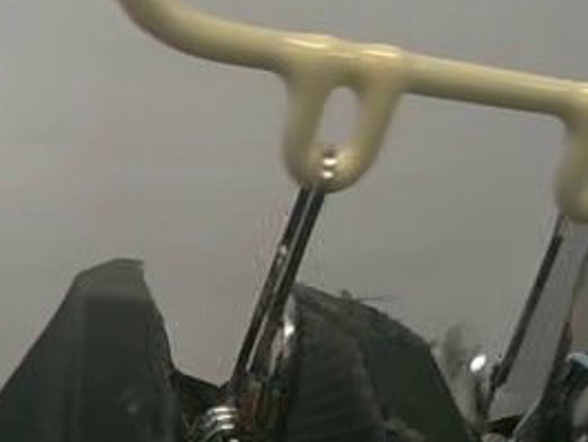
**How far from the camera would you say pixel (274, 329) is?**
Approximately 10.0 cm.

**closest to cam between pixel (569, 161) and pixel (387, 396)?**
Pixel (387, 396).

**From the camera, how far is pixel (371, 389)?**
Approximately 7.7 cm.

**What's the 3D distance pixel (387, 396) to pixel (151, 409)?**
Approximately 2.1 cm.

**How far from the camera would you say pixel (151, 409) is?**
Approximately 6.9 cm.

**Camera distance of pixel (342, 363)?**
Approximately 8.2 cm.

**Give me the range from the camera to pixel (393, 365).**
Approximately 8.2 cm.

